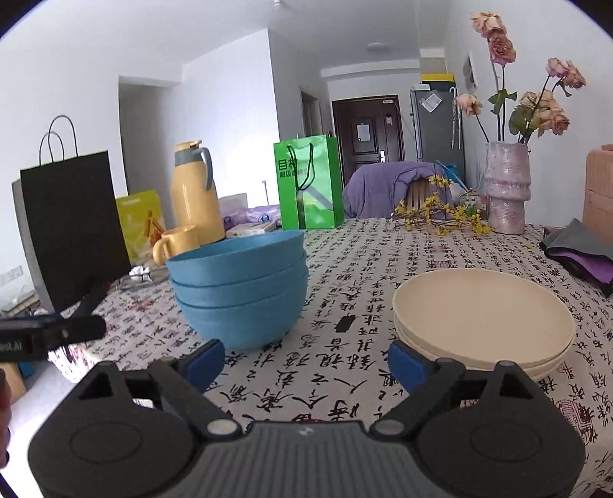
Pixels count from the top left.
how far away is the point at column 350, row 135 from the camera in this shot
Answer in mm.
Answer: ~4592 mm.
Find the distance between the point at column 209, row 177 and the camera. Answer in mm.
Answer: ~729 mm.
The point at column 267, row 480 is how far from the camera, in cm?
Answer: ~4.1 cm.
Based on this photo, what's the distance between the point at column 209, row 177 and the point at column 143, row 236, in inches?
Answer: ~10.1 in.
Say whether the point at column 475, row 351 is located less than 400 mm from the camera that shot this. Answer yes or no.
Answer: Yes.
